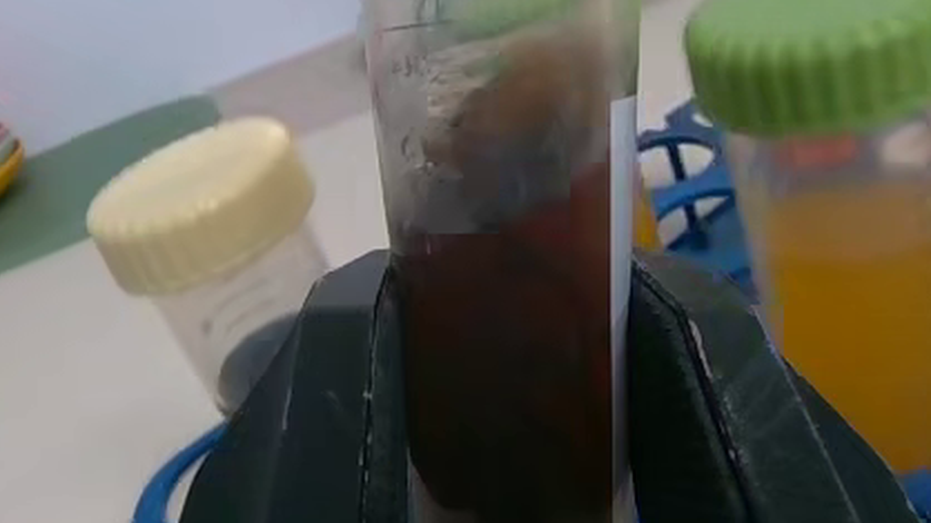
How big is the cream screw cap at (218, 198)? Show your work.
Actual size ≈ 3.3 cm
Opposite edges: (102, 254), (300, 160)
Size in the image = √((300 − 102)² + (254 − 160)²) = 219 px
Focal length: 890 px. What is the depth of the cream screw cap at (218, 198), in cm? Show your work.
Distance from the camera = focal length × actual size ÷ size in the image = 890 × 3.3 ÷ 219 = 13.4 cm
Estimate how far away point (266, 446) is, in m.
0.065
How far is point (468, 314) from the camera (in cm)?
8.1
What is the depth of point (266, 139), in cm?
14.1
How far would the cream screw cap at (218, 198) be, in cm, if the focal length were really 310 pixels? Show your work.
Distance from the camera = focal length × actual size ÷ size in the image = 310 × 3.3 ÷ 219 = 4.7 cm
